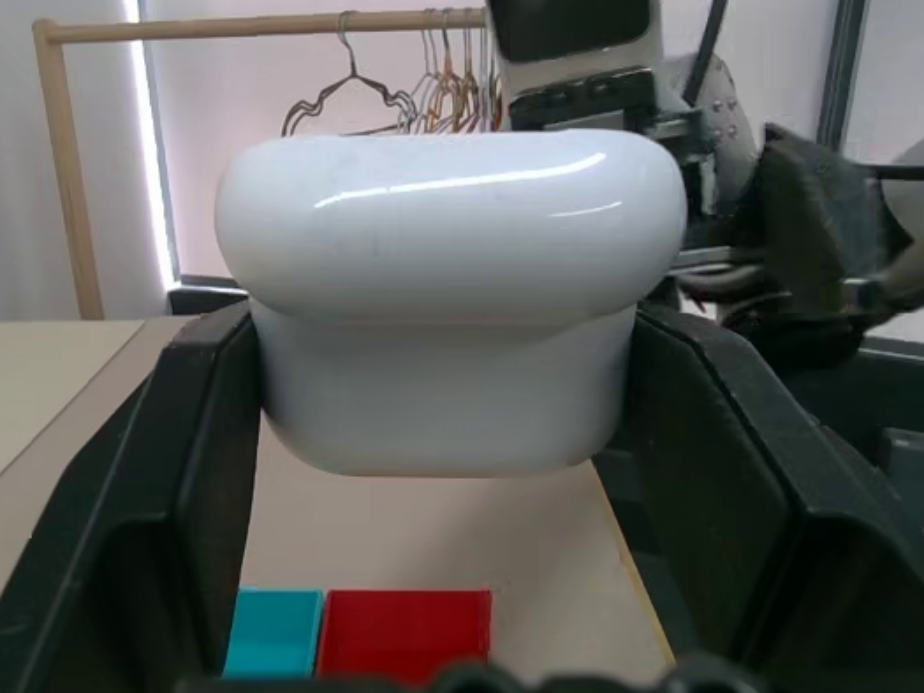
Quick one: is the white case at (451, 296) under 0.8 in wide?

nope

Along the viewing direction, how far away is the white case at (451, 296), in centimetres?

Approximately 8 cm.

